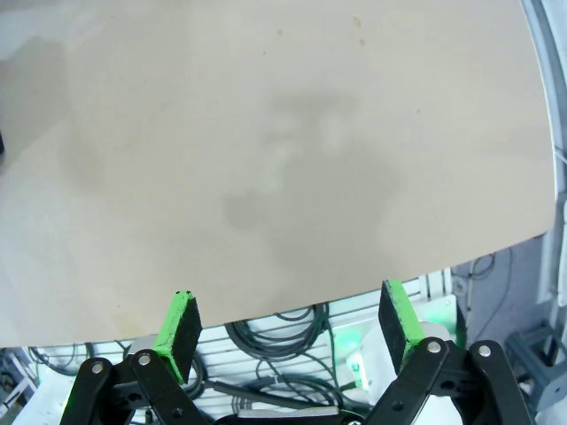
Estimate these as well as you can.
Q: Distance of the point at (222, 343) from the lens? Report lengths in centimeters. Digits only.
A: 56.3
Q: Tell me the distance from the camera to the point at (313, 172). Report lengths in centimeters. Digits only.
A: 31.9
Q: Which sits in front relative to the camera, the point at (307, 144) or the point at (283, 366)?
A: point at (307, 144)
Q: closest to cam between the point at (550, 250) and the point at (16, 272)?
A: point at (16, 272)
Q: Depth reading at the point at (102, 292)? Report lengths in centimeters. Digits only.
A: 37.6
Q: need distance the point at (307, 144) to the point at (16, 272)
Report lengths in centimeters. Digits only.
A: 48.1
